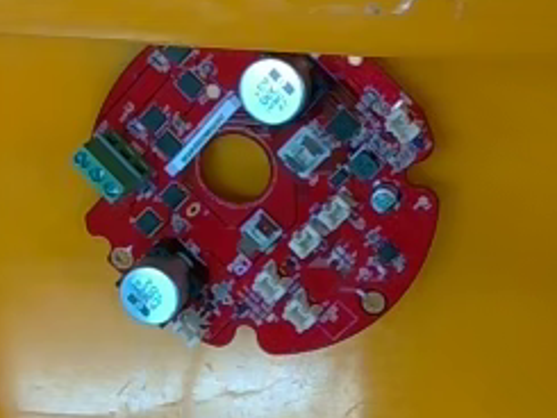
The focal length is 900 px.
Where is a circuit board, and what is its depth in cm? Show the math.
Location: (339, 223)
Opposite edges: (99, 192), (437, 212)
Size in pixels = √((437 - 99)² + (212 - 192)²) = 339 px
True size ≈ 8.6 cm
Distance = focal length × true size / size in pixels = 900 × 8.6 / 339 = 22.8 cm
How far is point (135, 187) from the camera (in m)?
0.227
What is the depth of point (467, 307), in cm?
25.6
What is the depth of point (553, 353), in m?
0.263
